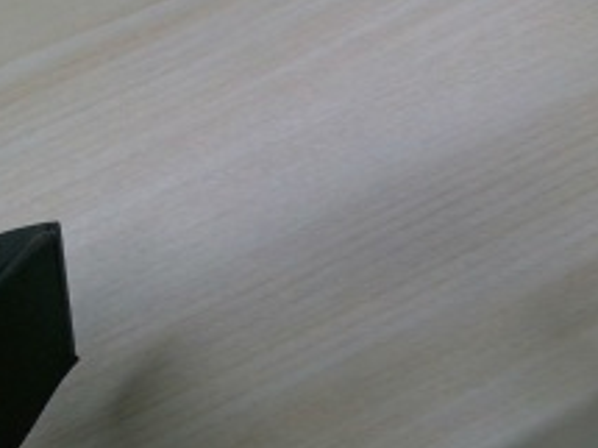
[request] how far away is the point at [443, 207] from the camera in this shot
In mm, please. Number only.
[reply] 119
[request] Estimate the distance from the camera to the point at [349, 371]. In mm, please. Number only.
[reply] 110
[request] Next, the distance between the point at [273, 96] and the point at [552, 57]. In mm, please. Number only.
[reply] 61
[request] Checking: how far is the point at [285, 104] from my camera right now? In mm, please. Number only.
[reply] 129
[request] For the log: distance between the point at [482, 73] and the point at [535, 198]? In mm, please. Number only.
[reply] 30
[request] Is the point at [535, 198] out past 70 millimetres from the camera?
[reply] yes
[request] At what distance from the camera does the point at [482, 73] appear? In mm, please. Number only.
[reply] 129
